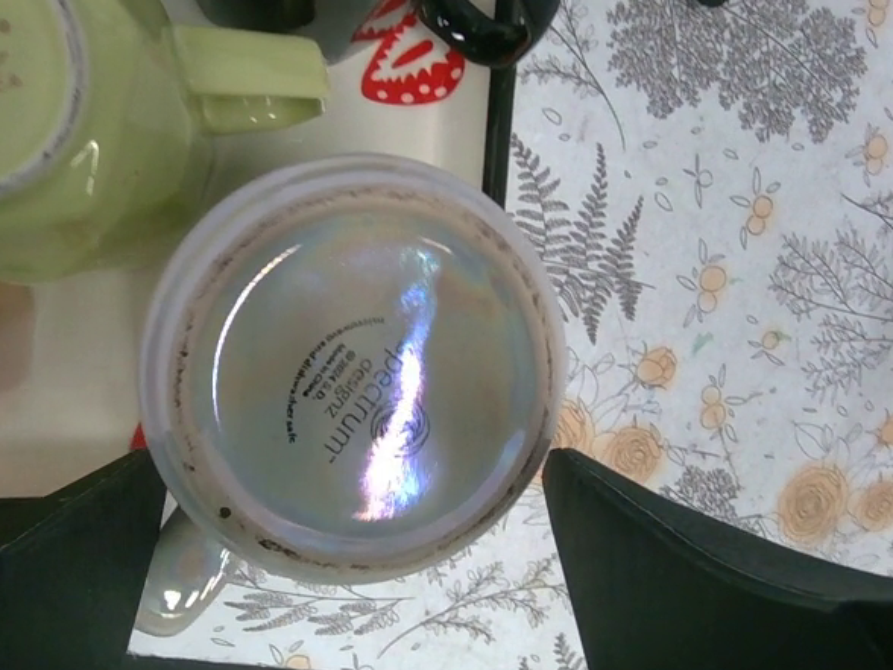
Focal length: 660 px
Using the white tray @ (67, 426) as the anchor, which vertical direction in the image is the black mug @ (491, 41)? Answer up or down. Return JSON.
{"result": "up"}
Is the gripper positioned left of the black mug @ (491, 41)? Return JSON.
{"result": true}
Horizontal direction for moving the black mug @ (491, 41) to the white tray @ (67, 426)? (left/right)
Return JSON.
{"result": "left"}
